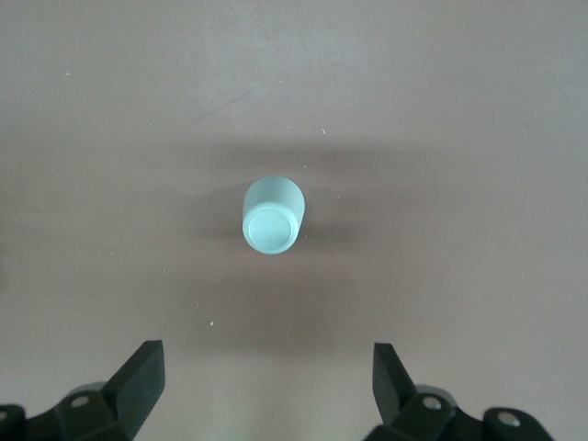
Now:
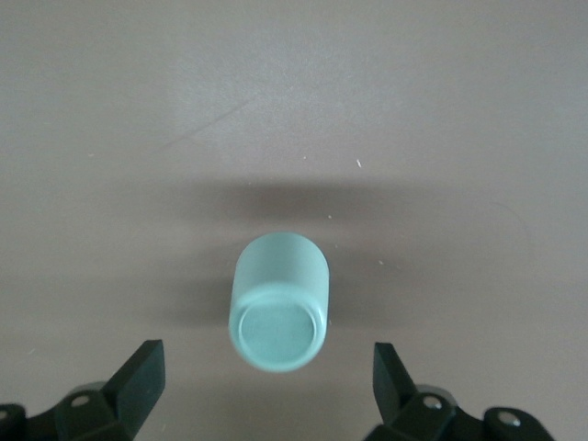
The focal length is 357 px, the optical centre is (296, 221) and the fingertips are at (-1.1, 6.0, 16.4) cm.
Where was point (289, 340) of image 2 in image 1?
[277, 235]
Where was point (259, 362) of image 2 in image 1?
[258, 248]
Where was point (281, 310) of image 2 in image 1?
[272, 217]
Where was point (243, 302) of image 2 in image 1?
[250, 213]
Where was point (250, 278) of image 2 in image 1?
[254, 201]
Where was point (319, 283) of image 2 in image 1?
[296, 205]
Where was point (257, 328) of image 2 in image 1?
[258, 228]
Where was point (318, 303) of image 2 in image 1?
[294, 215]
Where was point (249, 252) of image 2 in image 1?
[253, 187]
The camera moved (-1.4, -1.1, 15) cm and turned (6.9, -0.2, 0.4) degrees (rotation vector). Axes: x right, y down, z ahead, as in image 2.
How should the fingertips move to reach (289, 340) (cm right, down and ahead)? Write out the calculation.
Same point in image 1: (277, 235)
Lens distortion: small
Corrected for the turn = (277, 235) rotated by (-6.9, 0.2, -0.4) degrees = (278, 279)
Disparity in y = 279 - 340 = -61 px
Pixels from centre = 279 - 221 = 58 px
Depth = (focal length * move down - pixels from centre * move ahead) / disparity = (357 * (-1.1) - 58 * 15) / (-61) = (-392.7 - 870) / (-61) = -1262.7 / (-61) = 20.7 cm
Right of the camera = (x - centre x) * depth / focal length = (289 - 296) * 20.7 / 357 = -0.4 cm
Down from the camera = (y - centre y) * depth / focal length = (340 - 221) * 20.7 / 357 = 6.9 cm
From the fingertips = (right, down, depth) - fingertips = (-0.4, 6.9, 20.7) - (-1.1, 6.0, 16.4) = (0.7, 0.9, 4.3) cm
Between the fingers? no
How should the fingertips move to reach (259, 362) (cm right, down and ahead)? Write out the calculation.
Same point in image 1: (258, 248)
Lens distortion: small
Corrected for the turn = (258, 248) rotated by (-6.9, 0.2, -0.4) degrees = (259, 292)
Disparity in y = 292 - 362 = -70 px
Pixels from centre = 292 - 221 = 71 px
Depth = (focal length * move down - pixels from centre * move ahead) / disparity = (357 * (-1.1) - 71 * 15) / (-70) = (-392.7 - 1065) / (-70) = -1457.7 / (-70) = 20.8 cm
Right of the camera = (x - centre x) * depth / focal length = (259 - 296) * 20.8 / 357 = -2.2 cm
Down from the camera = (y - centre y) * depth / focal length = (362 - 221) * 20.8 / 357 = 8.2 cm
From the fingertips = (right, down, depth) - fingertips = (-2.2, 8.2, 20.8) - (-1.1, 6.0, 16.4) = (-1.1, 2.2, 4.4) cm
Between the fingers? no
